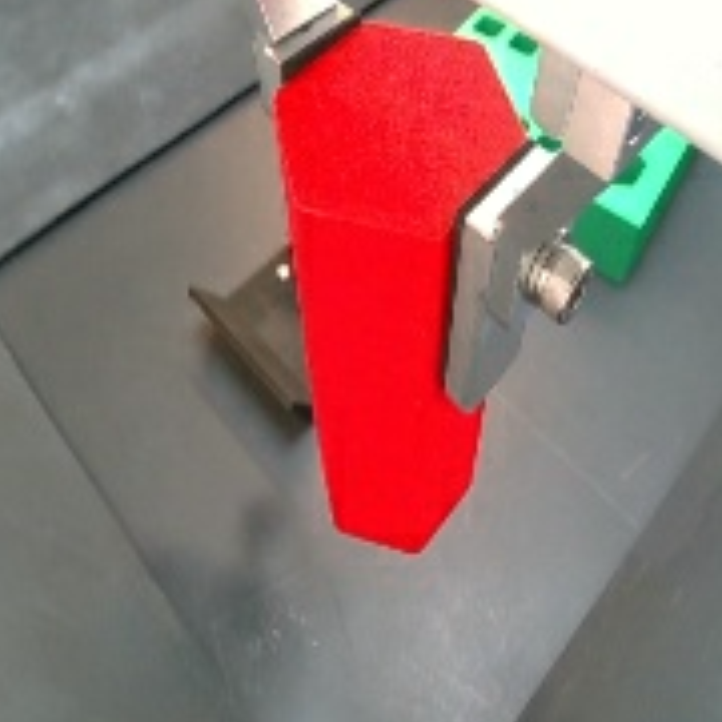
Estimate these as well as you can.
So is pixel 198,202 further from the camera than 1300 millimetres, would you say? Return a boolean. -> False
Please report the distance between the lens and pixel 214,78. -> Roughly 648 millimetres
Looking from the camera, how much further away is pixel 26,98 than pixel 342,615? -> Roughly 178 millimetres
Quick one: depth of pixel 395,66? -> Roughly 131 millimetres
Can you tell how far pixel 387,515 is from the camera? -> Roughly 173 millimetres
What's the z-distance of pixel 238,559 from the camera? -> Roughly 411 millimetres
